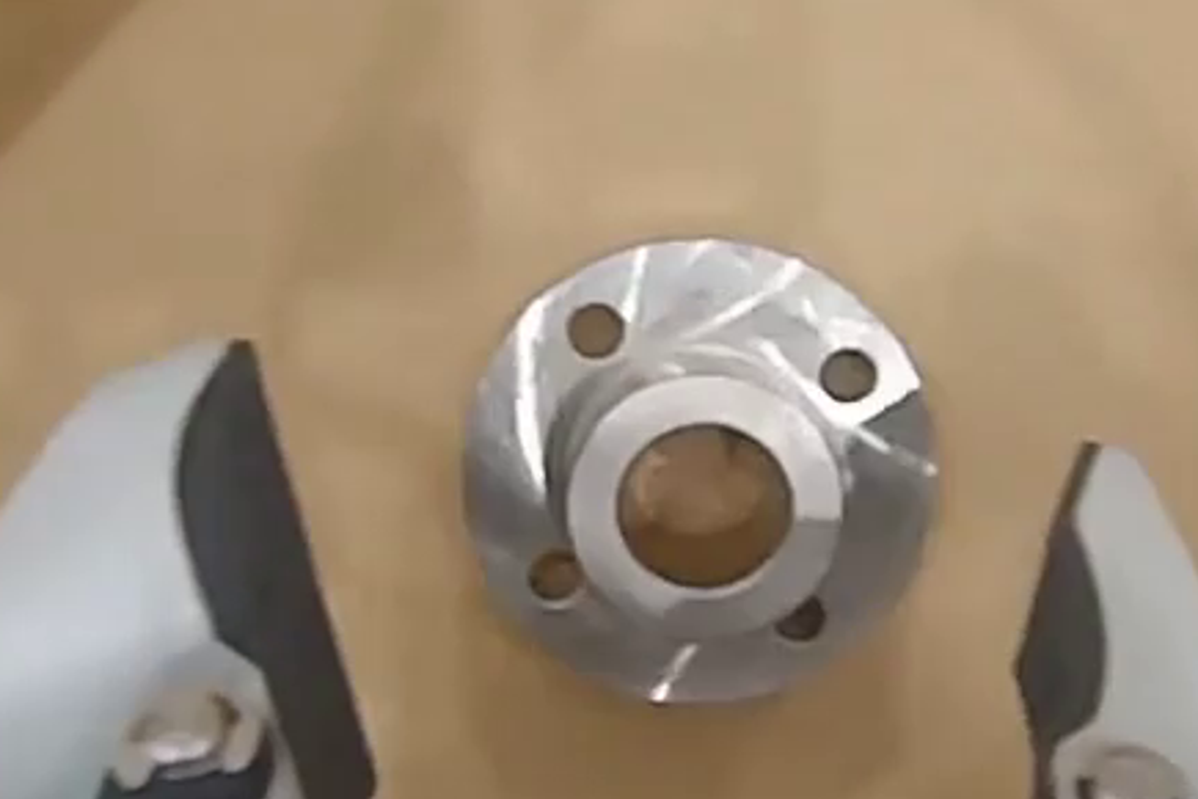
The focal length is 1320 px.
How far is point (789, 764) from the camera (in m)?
0.171
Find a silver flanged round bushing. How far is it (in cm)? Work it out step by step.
Pixel: (698, 458)
Endpoints: (466, 471), (934, 471)
Size in the image = 934 - 466 = 468 px
True size: about 5.7 cm
Depth = focal length * true size / size in the image = 1320 * 5.7 / 468 = 16.1 cm
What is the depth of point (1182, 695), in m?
0.101
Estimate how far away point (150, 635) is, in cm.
9.6
